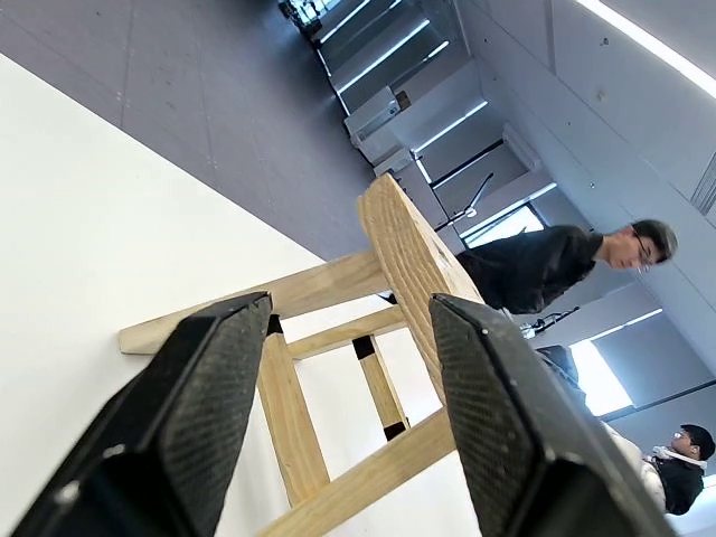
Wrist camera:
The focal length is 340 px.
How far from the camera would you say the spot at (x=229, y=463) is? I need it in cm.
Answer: 7.5cm
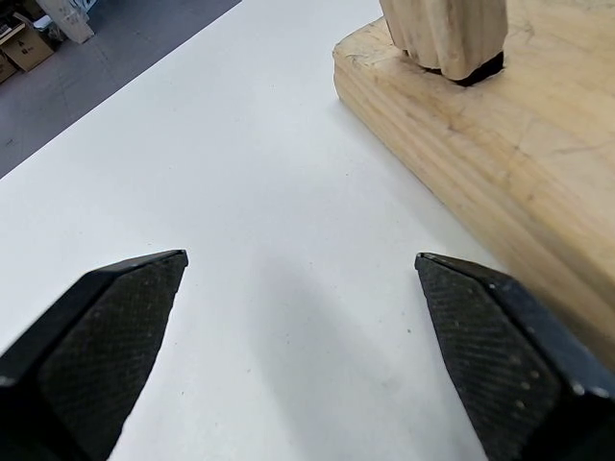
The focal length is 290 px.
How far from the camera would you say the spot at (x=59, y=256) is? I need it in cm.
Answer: 17.0cm
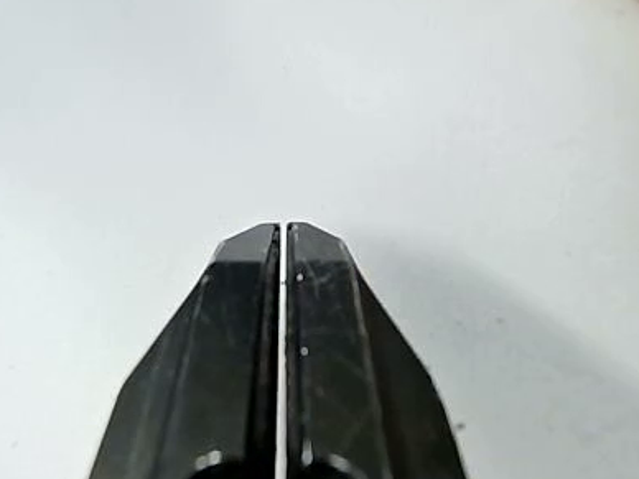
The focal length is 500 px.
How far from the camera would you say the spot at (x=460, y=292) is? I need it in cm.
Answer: 9.2cm
